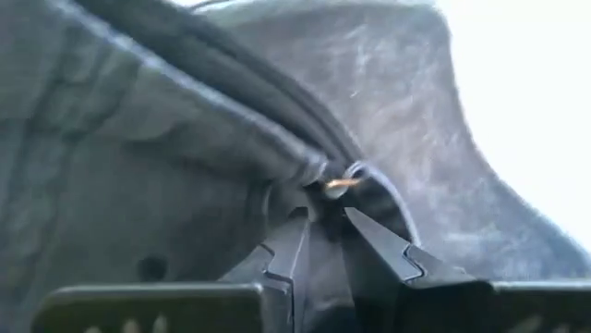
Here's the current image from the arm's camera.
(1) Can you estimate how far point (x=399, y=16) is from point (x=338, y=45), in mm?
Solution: Approximately 47 mm.
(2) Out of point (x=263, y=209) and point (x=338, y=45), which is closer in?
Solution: Point (x=263, y=209).
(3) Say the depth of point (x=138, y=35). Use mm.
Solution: Approximately 114 mm.
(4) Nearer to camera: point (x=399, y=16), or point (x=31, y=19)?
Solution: Point (x=31, y=19).
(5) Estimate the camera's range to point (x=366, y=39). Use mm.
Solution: Approximately 158 mm.
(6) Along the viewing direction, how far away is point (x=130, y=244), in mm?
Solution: Approximately 106 mm.
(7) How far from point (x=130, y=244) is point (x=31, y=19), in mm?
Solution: Approximately 88 mm.
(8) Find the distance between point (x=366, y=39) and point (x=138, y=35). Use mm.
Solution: Approximately 108 mm.
